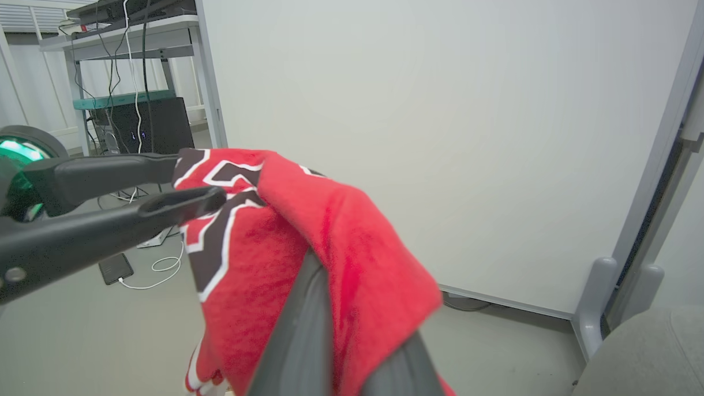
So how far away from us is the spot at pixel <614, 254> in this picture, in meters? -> about 0.554 meters
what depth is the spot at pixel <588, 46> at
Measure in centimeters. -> about 44.2 centimeters
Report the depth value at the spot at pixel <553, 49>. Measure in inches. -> about 18.2 inches
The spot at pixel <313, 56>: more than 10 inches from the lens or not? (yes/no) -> yes
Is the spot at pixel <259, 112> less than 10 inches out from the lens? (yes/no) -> no
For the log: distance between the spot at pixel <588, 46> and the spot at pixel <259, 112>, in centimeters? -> about 70.3 centimeters
